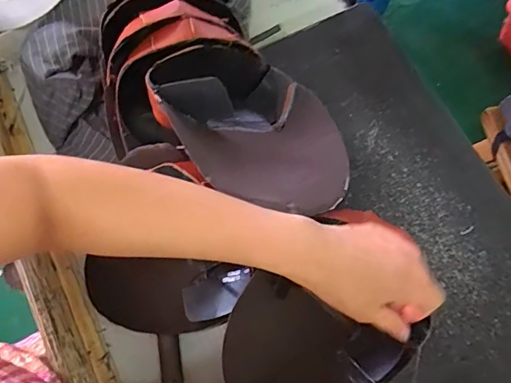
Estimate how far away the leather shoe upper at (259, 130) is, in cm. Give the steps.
Edges: (148, 73), (342, 200)
Actual size ≈ 23.3 cm
Apparent size = √((342 − 148)² + (200 − 73)²) = 232 px
Focal length ≈ 440 px
Depth = focal length × actual size ÷ apparent size = 440 × 23.3 ÷ 232 = 44.2 cm
